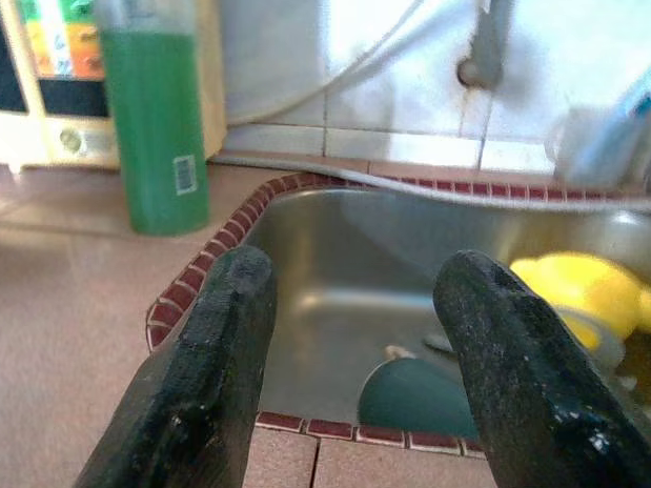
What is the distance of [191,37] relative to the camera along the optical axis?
0.901 ft

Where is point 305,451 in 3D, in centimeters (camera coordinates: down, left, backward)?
(7.3, 0.7, -15.0)

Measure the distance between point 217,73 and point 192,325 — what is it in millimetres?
426

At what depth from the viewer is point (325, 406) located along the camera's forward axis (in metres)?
0.371

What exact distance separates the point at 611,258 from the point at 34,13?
21.96 inches

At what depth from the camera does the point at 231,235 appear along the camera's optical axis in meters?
0.321

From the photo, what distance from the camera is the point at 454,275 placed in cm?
9.9

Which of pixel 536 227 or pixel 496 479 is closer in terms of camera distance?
pixel 496 479

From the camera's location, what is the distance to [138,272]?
10.18 inches

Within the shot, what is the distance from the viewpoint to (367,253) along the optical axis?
0.476 meters

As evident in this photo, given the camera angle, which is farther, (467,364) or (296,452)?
(296,452)

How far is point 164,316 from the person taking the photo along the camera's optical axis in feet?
0.730

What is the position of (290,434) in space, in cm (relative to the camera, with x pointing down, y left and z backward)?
(7.0, 1.3, -15.7)

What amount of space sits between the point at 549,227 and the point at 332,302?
240 millimetres

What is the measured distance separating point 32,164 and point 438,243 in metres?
0.406

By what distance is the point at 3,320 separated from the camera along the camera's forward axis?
21.2 cm

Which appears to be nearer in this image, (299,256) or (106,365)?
(106,365)

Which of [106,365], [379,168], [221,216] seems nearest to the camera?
[106,365]

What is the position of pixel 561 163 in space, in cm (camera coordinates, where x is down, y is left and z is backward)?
(-8.8, -25.7, -46.1)

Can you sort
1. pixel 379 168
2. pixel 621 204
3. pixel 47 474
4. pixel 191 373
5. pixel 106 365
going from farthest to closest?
pixel 379 168 → pixel 621 204 → pixel 106 365 → pixel 47 474 → pixel 191 373

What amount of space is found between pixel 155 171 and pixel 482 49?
348 mm

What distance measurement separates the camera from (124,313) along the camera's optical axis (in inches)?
8.62

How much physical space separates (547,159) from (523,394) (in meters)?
0.495
